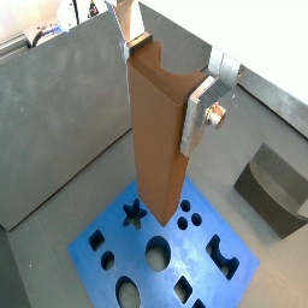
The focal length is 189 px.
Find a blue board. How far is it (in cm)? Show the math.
Pixel: (240, 284)
Edge pixels: (71, 243), (243, 243)
Size in the image = 243 - 71 = 172 px
True size ~ 29.2 cm
Depth = focal length * true size / size in the image = 189 * 29.2 / 172 = 32.1 cm
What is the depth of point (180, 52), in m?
0.545
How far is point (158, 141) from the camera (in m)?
0.144
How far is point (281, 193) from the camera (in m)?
0.412
